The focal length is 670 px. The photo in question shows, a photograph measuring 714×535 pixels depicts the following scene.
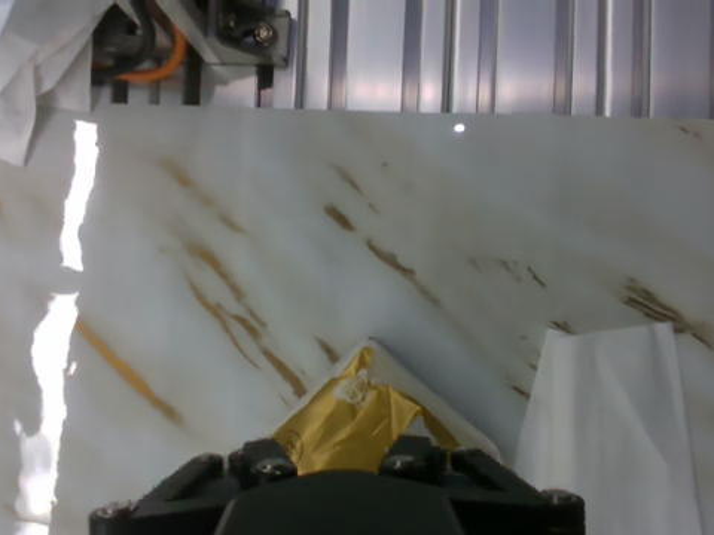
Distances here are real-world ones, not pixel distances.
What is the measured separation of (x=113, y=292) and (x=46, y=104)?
110 millimetres

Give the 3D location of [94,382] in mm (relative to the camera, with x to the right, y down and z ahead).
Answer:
(-141, 62, 361)

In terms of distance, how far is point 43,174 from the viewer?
368 mm

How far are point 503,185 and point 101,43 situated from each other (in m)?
0.229

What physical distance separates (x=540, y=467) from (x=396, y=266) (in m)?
0.124

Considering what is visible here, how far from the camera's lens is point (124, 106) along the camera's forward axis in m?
0.368

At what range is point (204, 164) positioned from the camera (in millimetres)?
363

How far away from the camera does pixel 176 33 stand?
33.0 cm

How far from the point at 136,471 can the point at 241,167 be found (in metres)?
0.172

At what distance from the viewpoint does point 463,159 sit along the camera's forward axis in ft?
1.167

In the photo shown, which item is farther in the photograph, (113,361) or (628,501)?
(113,361)

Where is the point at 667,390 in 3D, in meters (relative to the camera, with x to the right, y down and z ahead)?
(0.156, 0.062, 0.341)

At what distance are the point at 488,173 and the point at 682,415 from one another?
0.512ft

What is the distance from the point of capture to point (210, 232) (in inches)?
14.23

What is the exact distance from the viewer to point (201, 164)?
36.4 cm

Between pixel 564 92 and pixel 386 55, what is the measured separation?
0.097 meters

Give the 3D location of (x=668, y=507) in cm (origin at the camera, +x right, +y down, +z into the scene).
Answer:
(15.5, 11.9, 33.9)

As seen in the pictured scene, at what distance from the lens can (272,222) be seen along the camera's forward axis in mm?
360

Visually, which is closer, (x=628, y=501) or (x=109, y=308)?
(x=628, y=501)

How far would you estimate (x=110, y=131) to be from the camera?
1.205 ft
